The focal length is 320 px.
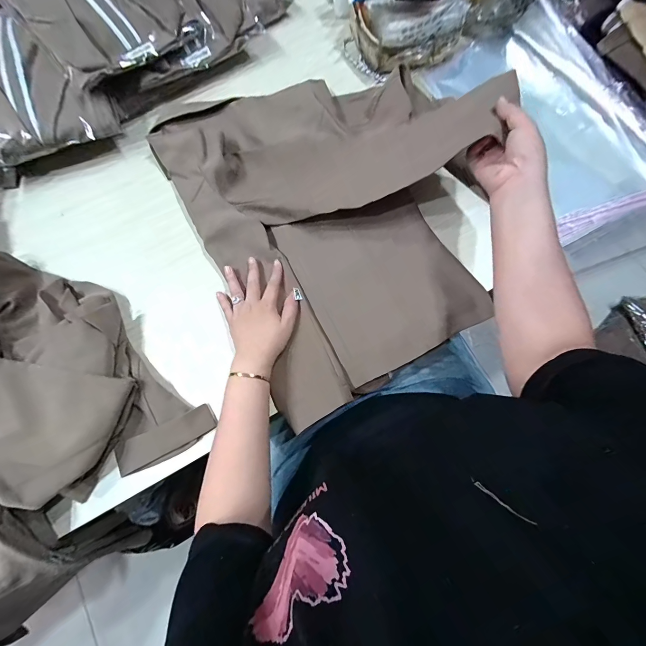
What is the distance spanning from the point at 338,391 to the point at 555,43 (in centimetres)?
74.7

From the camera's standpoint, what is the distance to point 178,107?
582mm

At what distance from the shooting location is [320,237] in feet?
1.722

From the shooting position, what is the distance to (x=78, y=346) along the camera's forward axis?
0.443 meters

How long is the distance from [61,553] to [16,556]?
0.173 feet

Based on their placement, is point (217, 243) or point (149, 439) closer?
point (149, 439)

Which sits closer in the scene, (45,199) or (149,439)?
(149,439)

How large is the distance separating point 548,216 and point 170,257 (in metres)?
0.561

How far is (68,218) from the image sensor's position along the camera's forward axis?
0.563 m

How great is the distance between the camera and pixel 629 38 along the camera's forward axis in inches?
20.26

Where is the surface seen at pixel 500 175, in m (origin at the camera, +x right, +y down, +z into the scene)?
(0.221, -0.184, 0.392)

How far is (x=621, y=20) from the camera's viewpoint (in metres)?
0.515

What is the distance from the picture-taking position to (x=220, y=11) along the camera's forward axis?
1.889 ft

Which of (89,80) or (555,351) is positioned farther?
(89,80)

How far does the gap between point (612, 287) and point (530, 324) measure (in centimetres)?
156.5

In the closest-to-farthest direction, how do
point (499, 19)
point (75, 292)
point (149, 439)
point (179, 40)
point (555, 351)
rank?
1. point (555, 351)
2. point (149, 439)
3. point (75, 292)
4. point (179, 40)
5. point (499, 19)

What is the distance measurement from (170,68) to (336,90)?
0.308 metres

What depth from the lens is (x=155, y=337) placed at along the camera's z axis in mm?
518

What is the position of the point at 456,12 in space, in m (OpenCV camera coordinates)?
(0.227, -0.527, 0.534)

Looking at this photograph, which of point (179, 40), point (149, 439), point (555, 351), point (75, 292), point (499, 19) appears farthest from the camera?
point (499, 19)

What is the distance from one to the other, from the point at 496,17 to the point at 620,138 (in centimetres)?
34.0

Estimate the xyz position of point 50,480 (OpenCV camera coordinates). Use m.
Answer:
(-0.339, 0.197, 0.393)

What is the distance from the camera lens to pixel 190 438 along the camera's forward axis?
444mm
